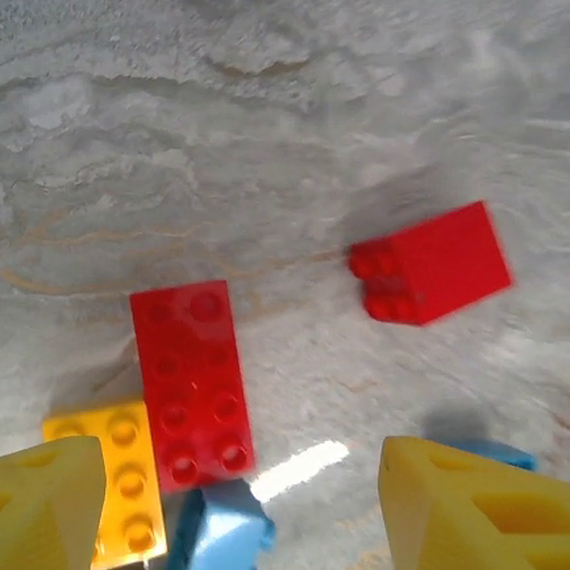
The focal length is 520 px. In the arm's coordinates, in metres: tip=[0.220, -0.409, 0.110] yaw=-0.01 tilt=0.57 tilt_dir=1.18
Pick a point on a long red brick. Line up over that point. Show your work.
Long red brick: pixel (192, 382)
Going straight down, the gripper lands at: (189, 399)
Offset right in the image ≈ 0.001 m
Offset up in the image ≈ 0.005 m
Image right, in the arm's axes = (cos(yaw), sin(yaw)) = (cos(-0.01), sin(-0.01)) = (1.000, -0.010)
Image up, in the arm's axes = (-sin(yaw), cos(yaw)) = (0.010, 1.000)
Move = offset right × image right + offset up × image up = 0.001 × (1.000, -0.010) + 0.005 × (0.010, 1.000) = (0.001, 0.005) m
Goal = tip + move = (0.220, -0.409) + (0.001, 0.005) = (0.221, -0.404) m
Distance to move = √(0.001² + 0.005²) = 0.005 m
Lined up to begin with (within 0.02 m)? 0.005 < 0.02, so yes
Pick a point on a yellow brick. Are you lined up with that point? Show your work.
Yellow brick: pixel (116, 481)
Going straight down, the gripper lands at: (189, 399)
Offset right in the image ≈ -0.022 m
Offset up in the image ≈ -0.023 m
Image right, in the arm's axes = (cos(yaw), sin(yaw)) = (cos(-0.01), sin(-0.01)) = (1.000, -0.010)
Image up, in the arm's axes = (-sin(yaw), cos(yaw)) = (0.010, 1.000)
Move = offset right × image right + offset up × image up = -0.022 × (1.000, -0.010) + (-0.023) × (0.010, 1.000) = (-0.022, -0.023) m
Goal = tip + move = (0.220, -0.409) + (-0.022, -0.023) = (0.198, -0.432) m
Distance to move = √((-0.022)² + (-0.023)²) = 0.032 m
Lined up (within 0.02 m)? 0.032 ≥ 0.02, so no
